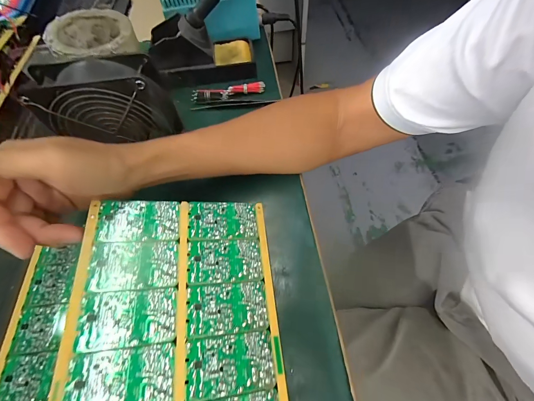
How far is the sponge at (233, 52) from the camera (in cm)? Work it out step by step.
Opposite edges: (214, 54), (252, 50)
Real size ≈ 5.9 cm
Size in the image = √((252 − 214)² + (54 − 50)²) = 38 px
Focal length ≈ 260 px
Depth = focal length × real size / size in the image = 260 × 5.9 / 38 = 40.4 cm
